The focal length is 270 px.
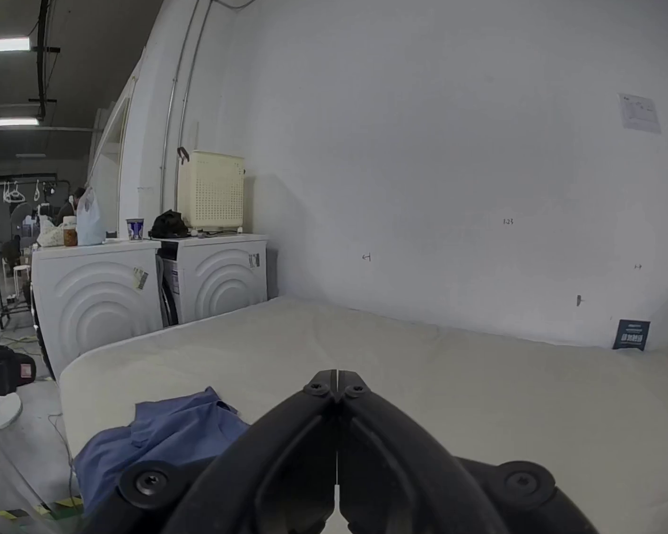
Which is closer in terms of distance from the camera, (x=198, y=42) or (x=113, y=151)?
(x=198, y=42)

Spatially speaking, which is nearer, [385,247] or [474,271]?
[474,271]

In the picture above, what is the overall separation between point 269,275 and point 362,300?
0.71 meters

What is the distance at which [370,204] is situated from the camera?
4.163 ft

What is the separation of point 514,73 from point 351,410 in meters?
1.34

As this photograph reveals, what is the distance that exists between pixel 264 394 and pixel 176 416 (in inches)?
8.66

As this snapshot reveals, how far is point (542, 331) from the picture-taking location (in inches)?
33.91

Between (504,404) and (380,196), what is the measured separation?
1003 mm

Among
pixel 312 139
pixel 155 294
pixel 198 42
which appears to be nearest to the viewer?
pixel 155 294

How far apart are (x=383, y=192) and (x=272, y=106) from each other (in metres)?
1.05

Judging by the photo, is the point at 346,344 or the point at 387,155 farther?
the point at 387,155

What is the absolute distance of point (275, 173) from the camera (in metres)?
1.63

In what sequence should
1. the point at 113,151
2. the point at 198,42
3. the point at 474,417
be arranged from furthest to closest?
1. the point at 113,151
2. the point at 198,42
3. the point at 474,417

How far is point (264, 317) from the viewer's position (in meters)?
1.11

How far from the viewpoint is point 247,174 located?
1783 mm

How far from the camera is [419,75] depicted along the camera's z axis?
40.13 inches

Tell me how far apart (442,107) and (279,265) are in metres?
1.28

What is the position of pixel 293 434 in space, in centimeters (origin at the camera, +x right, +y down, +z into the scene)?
(-1.2, 5.0, 6.9)

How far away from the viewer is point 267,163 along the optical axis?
1655 millimetres

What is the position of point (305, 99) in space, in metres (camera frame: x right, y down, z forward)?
(-0.178, -1.014, 1.424)

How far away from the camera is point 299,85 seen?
1.44m

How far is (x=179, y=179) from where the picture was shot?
142.5 cm

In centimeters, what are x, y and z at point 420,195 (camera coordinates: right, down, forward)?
(38.2, -31.5, 111.9)
